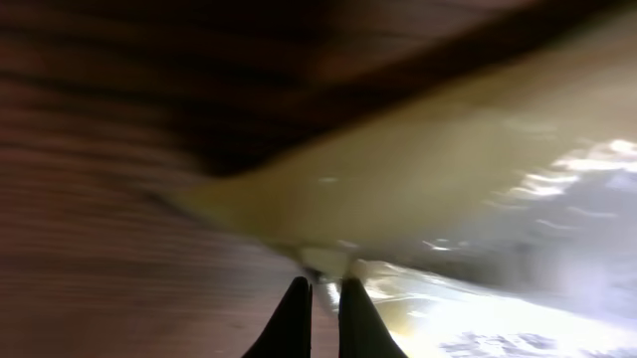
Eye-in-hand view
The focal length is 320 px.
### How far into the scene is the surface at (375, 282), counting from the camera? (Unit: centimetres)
11.0 centimetres.

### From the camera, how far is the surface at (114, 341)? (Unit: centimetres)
13.1 centimetres.

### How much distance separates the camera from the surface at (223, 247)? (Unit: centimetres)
9.8 centimetres.

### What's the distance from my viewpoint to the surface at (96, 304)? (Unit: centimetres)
11.4 centimetres.

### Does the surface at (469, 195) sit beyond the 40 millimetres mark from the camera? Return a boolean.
True

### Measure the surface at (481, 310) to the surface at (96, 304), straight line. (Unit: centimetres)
14.2 centimetres.

